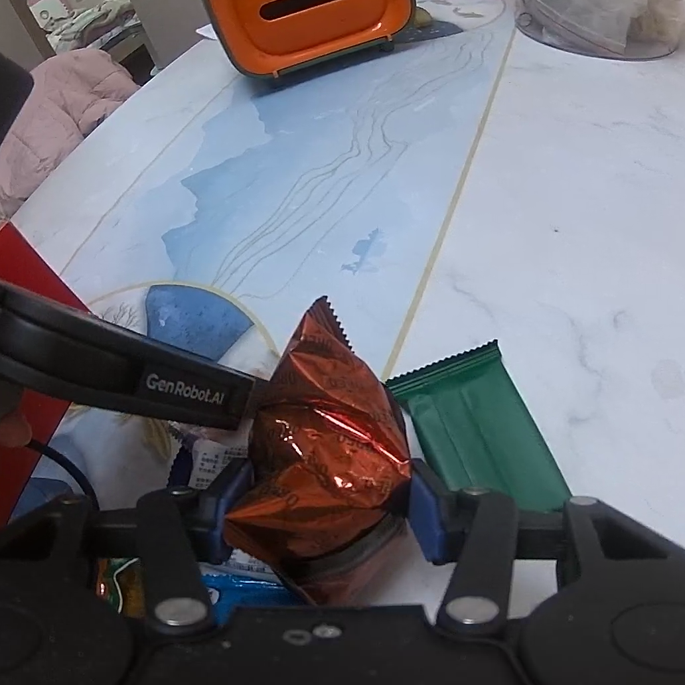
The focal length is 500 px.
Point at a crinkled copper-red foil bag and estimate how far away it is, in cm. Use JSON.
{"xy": [330, 448], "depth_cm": 13.1}
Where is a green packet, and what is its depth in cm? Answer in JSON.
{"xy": [477, 433], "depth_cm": 18.9}
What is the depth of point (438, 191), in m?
0.287
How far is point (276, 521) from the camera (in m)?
0.118
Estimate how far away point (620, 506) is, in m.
0.165
